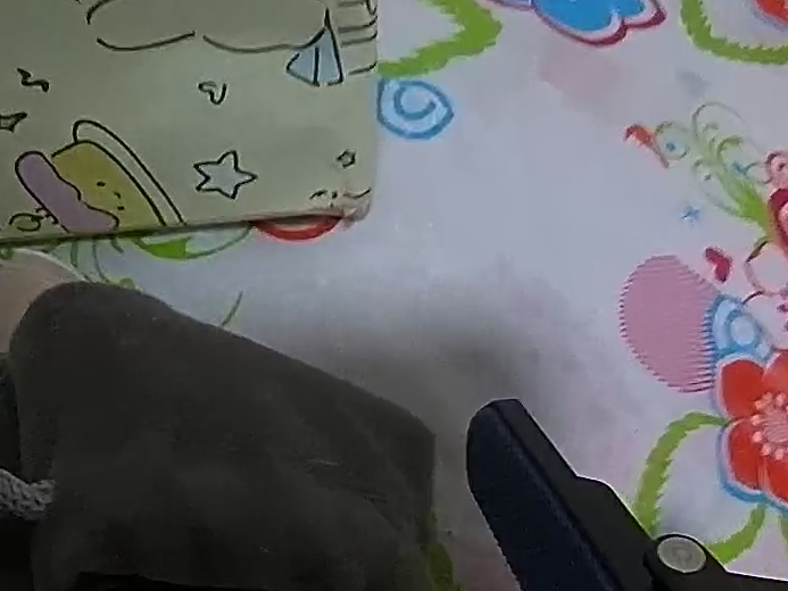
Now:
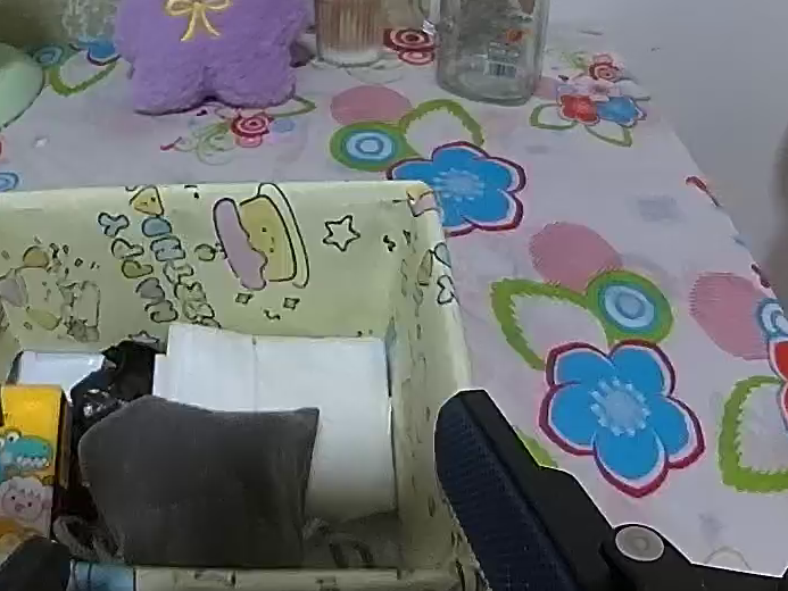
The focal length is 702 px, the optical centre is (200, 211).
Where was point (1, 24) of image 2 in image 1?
out of view
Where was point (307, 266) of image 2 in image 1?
out of view
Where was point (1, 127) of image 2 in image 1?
out of view
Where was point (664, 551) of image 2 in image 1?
on the gripper
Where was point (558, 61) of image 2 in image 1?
out of view
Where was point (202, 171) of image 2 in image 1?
out of view
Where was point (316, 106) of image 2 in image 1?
out of view
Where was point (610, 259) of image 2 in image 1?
out of view
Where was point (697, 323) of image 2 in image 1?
out of view
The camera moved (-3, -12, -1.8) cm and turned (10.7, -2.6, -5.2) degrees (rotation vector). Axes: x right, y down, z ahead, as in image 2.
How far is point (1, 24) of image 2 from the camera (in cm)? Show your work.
Match in image 1: out of view, so can't triangulate
Depth by eye ≈ 62.8 cm
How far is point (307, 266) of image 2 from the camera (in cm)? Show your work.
Match in image 1: out of view, so can't triangulate
Depth by eye ≈ 26.6 cm
